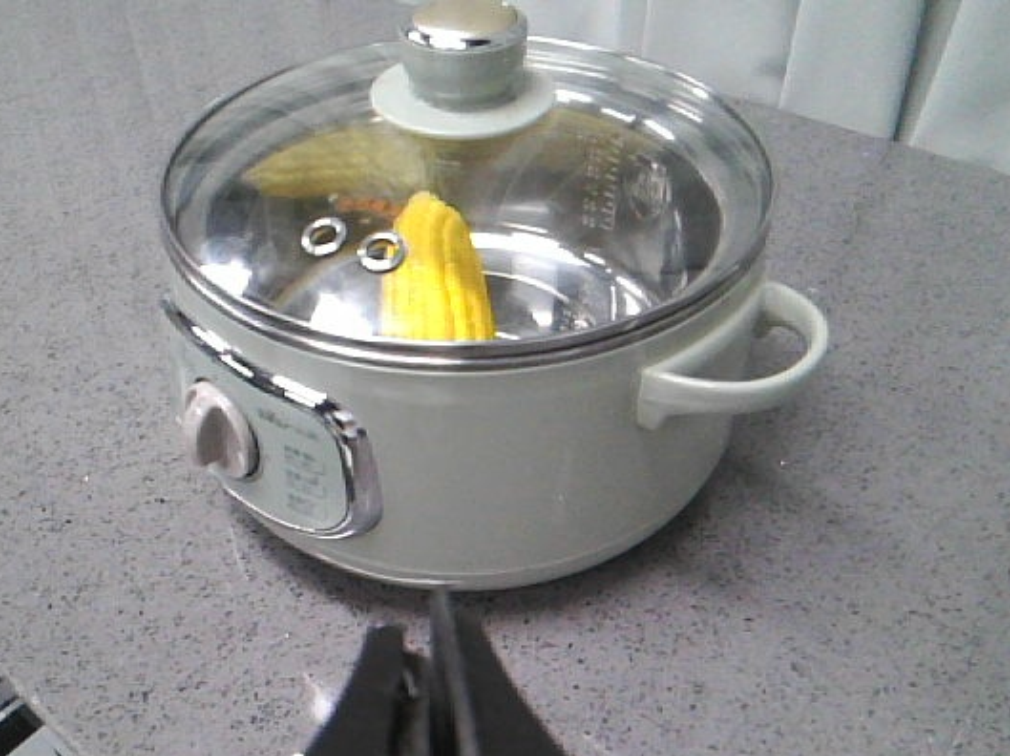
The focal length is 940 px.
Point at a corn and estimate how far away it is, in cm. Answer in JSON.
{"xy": [434, 300], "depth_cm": 36.8}
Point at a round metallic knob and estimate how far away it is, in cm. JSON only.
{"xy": [220, 440], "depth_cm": 34.6}
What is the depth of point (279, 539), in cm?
41.9
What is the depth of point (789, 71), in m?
0.674
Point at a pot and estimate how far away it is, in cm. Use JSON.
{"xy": [505, 457], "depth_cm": 31.7}
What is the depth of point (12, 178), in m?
0.668
